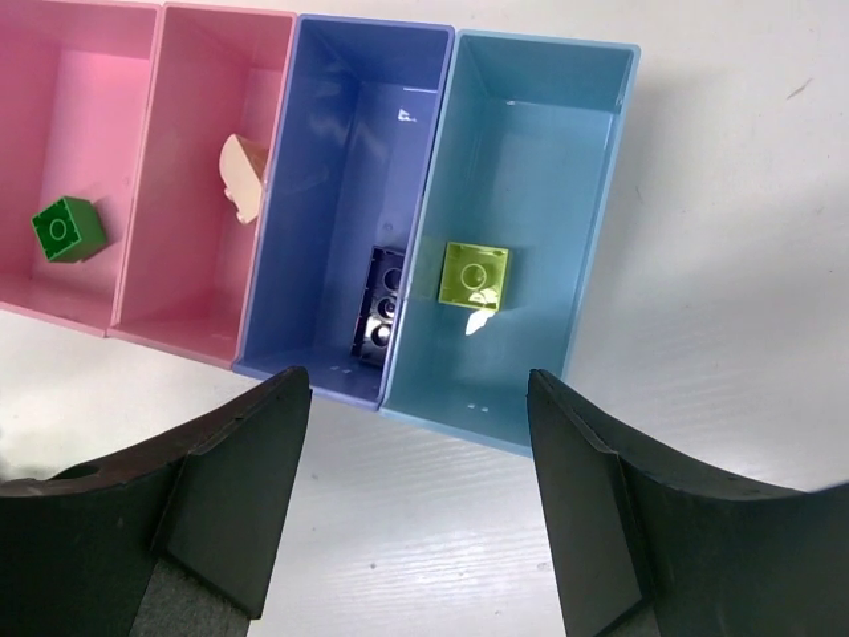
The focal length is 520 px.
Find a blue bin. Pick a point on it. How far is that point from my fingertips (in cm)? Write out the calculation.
Where the fingertips would meet: at (415, 381), depth ≈ 14.9 cm
Blue bin: at (532, 122), depth ≈ 27.5 cm
Forward = object depth − fingertip depth = 27.5 − 14.9 = 12.6 cm
Right of the fingertips ≈ 5.7 cm
Down from the fingertips ≈ -12.1 cm
Distance = √(forward² + right² + down²) = √(12.6² + 5.7² + (-12.1)²) = 18.4 cm
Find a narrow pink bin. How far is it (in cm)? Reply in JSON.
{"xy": [222, 59], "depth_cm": 28.9}
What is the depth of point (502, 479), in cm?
28.7
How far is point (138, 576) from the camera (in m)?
0.067
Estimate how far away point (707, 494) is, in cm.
6.0
